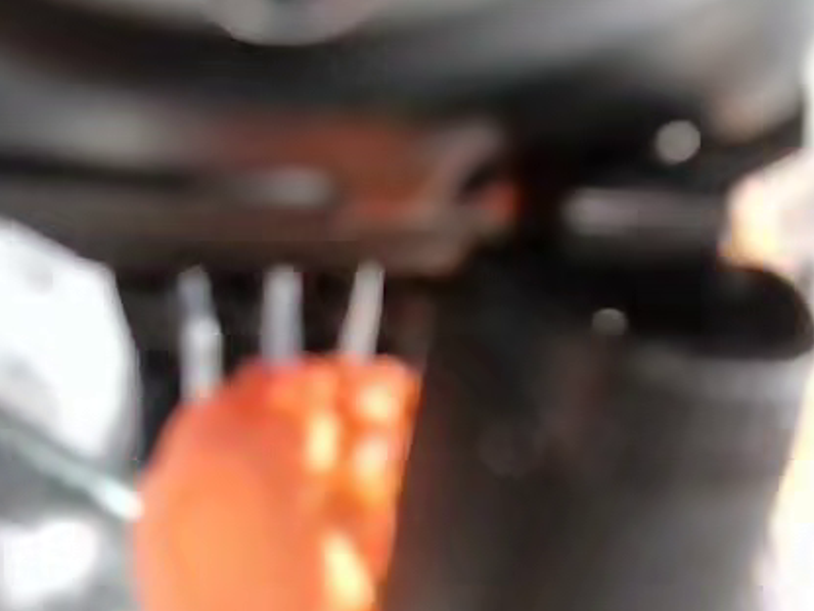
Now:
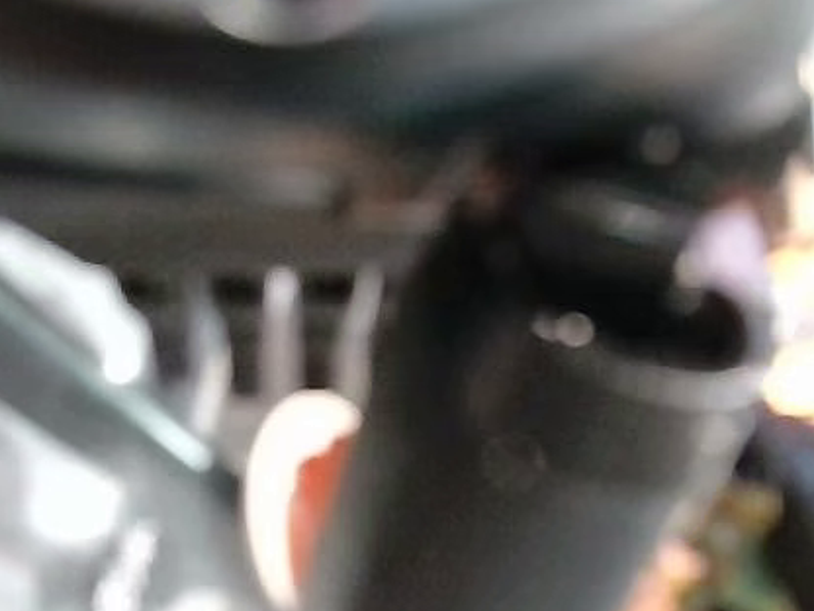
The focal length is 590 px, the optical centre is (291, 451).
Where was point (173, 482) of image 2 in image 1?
hidden
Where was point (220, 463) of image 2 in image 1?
hidden
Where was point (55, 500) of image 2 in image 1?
[38, 569]
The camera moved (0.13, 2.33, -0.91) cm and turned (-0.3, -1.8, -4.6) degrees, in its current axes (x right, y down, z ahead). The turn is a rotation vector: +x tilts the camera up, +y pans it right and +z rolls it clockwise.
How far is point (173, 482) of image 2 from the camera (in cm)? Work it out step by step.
In image 1: hidden, so can't triangulate
Estimated depth ≈ 38.3 cm
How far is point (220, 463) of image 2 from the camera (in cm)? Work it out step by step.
In image 1: hidden, so can't triangulate
Estimated depth ≈ 41.3 cm
